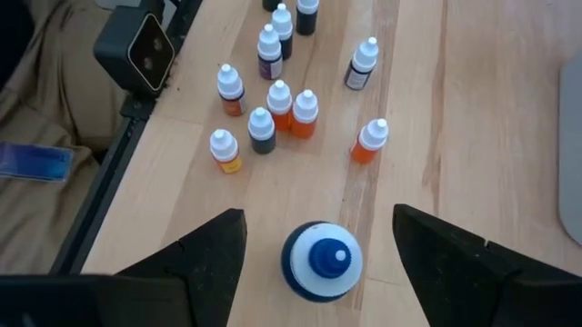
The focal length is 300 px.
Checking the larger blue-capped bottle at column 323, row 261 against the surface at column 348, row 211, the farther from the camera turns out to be the surface at column 348, row 211.
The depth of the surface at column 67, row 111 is 0.48 m.
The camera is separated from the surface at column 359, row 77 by 0.24 m.
